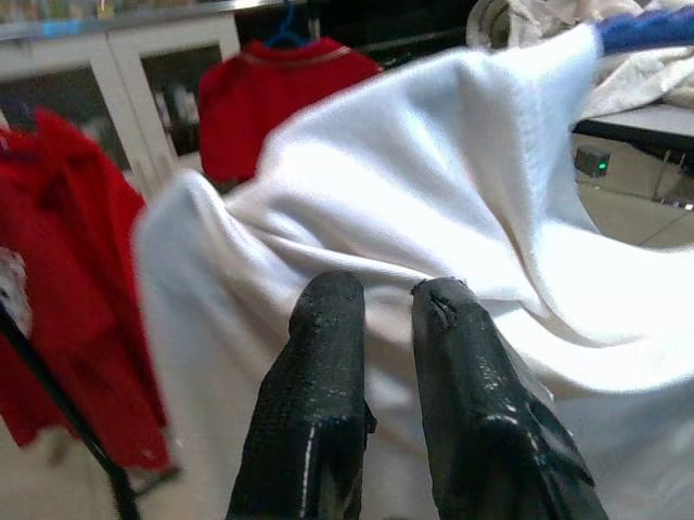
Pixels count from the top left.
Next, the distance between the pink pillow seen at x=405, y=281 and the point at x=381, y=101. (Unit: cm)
not in frame
